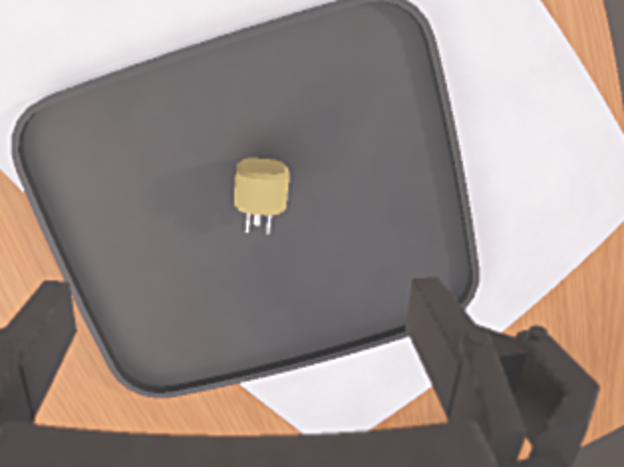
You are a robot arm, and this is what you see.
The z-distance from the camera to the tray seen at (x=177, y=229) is 36 cm.
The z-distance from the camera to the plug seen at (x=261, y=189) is 32 cm.
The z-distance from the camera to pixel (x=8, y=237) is 36 cm.
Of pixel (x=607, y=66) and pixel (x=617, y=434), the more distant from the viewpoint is pixel (x=617, y=434).
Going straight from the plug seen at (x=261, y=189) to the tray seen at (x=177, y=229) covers 8 cm.
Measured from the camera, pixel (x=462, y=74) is 34 cm away.
